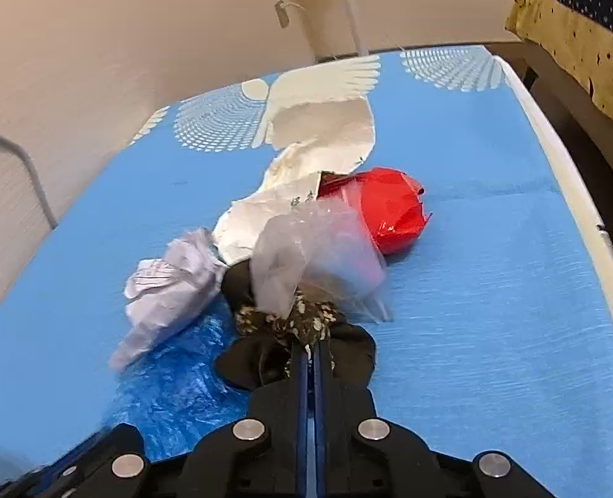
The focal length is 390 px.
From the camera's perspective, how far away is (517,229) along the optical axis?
19.2 centimetres

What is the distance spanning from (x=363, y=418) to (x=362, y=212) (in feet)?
0.433

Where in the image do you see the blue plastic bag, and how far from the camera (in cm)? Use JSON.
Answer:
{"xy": [177, 383], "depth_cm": 16.7}

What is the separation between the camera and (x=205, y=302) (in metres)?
0.180

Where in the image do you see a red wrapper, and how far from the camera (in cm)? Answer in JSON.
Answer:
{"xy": [390, 212], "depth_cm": 20.1}

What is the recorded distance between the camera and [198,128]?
43.0 centimetres

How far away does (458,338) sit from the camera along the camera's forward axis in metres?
0.161

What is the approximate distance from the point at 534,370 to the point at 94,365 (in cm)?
24.0

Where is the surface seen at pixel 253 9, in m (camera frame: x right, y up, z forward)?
(-0.139, 0.635, 0.878)

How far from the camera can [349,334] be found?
0.140 m

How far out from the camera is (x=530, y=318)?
15.2 cm

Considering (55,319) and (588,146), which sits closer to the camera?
(55,319)

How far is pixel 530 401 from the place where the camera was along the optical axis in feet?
0.412

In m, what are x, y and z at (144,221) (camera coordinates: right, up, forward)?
(-0.139, 0.024, 0.313)

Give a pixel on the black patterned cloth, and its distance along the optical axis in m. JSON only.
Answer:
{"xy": [264, 351], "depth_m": 0.135}

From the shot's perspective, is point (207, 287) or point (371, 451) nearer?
point (371, 451)

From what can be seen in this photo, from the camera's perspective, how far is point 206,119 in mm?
440

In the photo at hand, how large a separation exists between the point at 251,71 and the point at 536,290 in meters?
0.875

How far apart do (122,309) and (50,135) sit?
258mm

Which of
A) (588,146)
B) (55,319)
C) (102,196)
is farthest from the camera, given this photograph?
(588,146)
